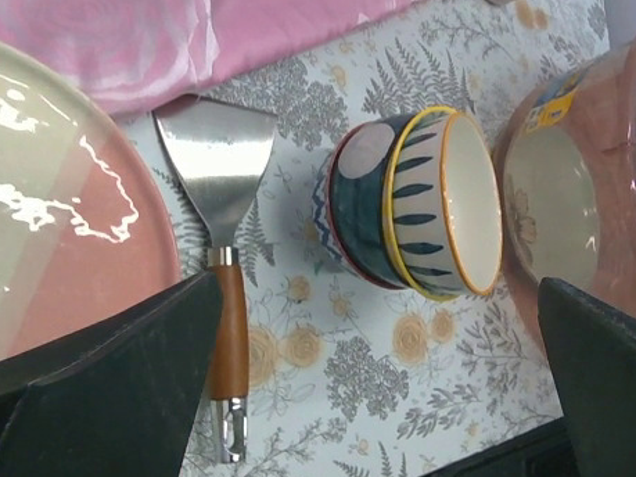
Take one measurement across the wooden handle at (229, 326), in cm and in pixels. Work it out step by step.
Physical span ≈ 7.5 cm
Opposite edges: (229, 265), (229, 397)
Span in pixels = 397 - 265 = 132 px
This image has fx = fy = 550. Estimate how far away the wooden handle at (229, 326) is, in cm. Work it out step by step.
Depth = focal length × physical span / span in pixels = 550 × 7.5 / 132 = 31.2 cm
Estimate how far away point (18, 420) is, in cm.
6.7
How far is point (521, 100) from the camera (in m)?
0.621
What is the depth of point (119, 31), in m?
0.296
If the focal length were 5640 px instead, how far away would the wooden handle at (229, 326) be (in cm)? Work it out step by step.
Depth = focal length × physical span / span in pixels = 5640 × 7.5 / 132 = 320.5 cm
